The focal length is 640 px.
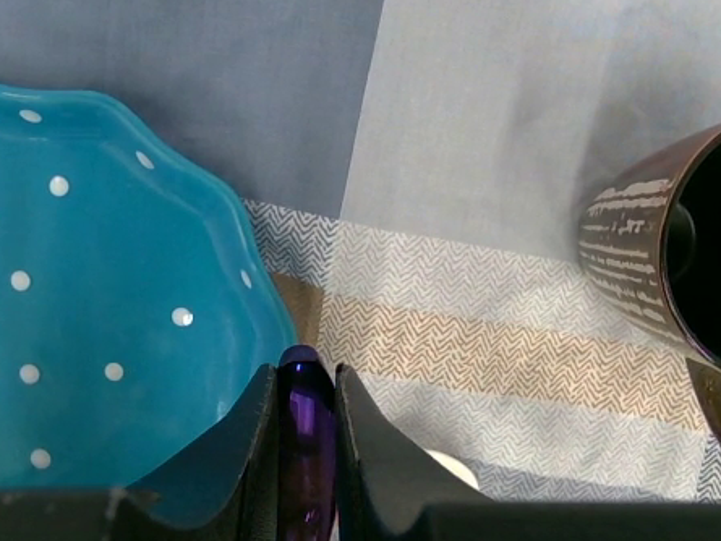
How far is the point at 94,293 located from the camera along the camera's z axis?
221 millimetres

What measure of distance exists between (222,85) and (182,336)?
89 millimetres

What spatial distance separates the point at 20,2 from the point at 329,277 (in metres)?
0.14

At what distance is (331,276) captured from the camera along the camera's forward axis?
0.23 meters

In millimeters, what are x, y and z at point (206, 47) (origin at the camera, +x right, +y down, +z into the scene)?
(-53, -77, 218)

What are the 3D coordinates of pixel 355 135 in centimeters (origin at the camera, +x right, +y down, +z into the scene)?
(-0.2, -4.7, 22.2)

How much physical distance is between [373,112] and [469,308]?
7.6cm

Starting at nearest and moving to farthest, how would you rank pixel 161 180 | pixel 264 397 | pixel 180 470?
1. pixel 180 470
2. pixel 264 397
3. pixel 161 180

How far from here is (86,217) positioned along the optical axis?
21.8cm

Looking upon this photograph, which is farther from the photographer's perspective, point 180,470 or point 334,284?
point 334,284

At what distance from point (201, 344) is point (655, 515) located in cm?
20.2

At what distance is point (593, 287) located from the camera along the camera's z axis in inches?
9.05

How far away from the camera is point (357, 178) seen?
22.3 cm

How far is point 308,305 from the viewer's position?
22.5 cm

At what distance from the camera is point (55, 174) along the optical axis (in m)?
0.22

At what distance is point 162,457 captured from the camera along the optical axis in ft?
0.74

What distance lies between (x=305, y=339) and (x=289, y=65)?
95 mm

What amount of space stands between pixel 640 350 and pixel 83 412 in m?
0.20

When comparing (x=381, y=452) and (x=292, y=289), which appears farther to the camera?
(x=292, y=289)

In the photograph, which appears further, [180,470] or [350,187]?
[350,187]

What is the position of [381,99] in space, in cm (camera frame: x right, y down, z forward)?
(0.7, -5.9, 22.2)

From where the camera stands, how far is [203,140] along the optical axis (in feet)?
0.72

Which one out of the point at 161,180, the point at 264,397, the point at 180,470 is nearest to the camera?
the point at 180,470
